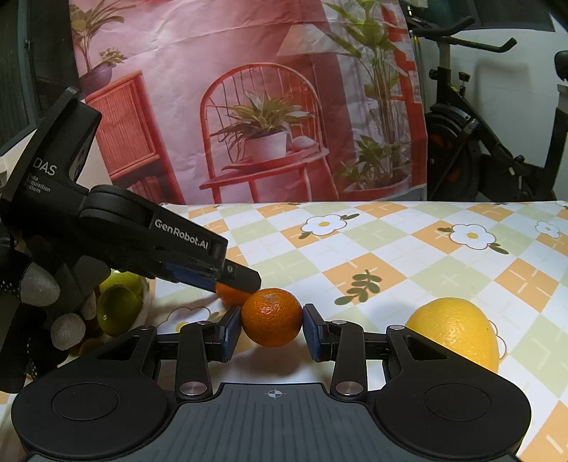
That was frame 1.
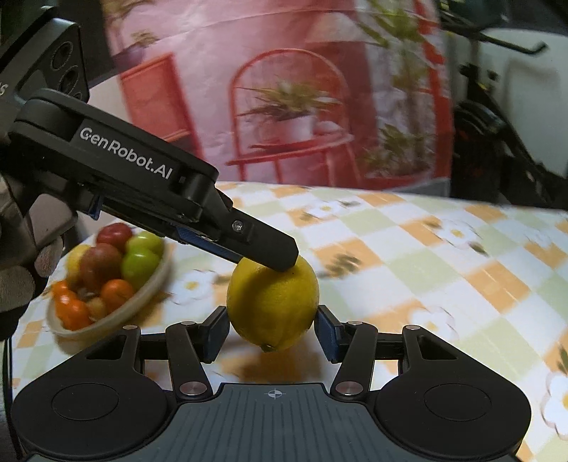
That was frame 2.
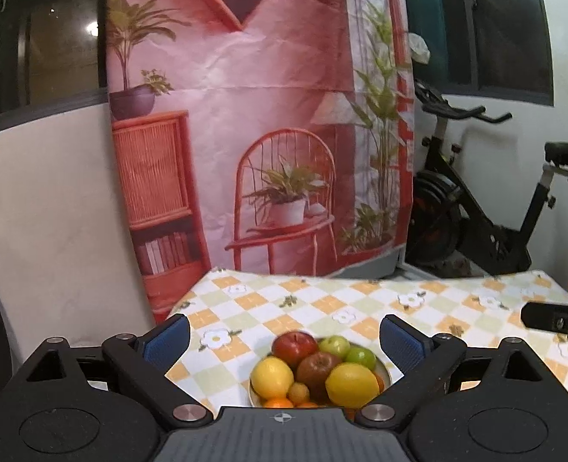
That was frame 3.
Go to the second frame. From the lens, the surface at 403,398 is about 48 millimeters away.
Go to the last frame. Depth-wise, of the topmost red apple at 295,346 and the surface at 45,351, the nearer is the surface at 45,351.
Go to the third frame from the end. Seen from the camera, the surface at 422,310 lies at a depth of 112 millimeters.
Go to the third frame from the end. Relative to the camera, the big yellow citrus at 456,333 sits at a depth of 93 millimeters.
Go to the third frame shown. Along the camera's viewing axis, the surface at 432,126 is 1414 millimeters out.
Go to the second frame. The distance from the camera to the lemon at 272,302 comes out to 126 millimeters.
